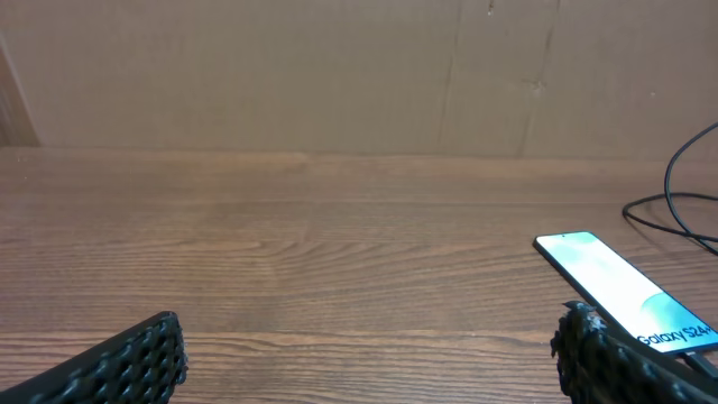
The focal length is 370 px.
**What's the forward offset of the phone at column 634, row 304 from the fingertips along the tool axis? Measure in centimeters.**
18.1 cm

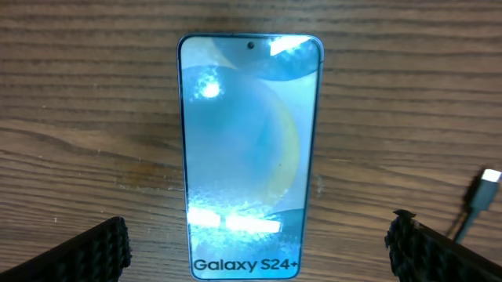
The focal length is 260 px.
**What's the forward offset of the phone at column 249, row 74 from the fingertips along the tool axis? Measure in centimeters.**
6.5 cm

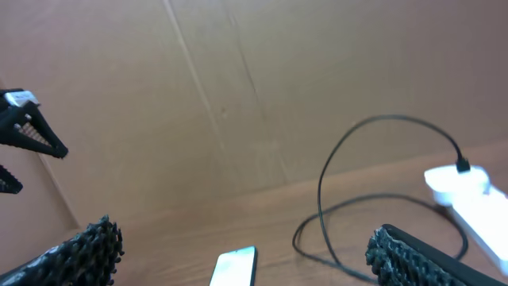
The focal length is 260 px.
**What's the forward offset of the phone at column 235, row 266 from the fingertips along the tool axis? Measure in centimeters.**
23.1 cm

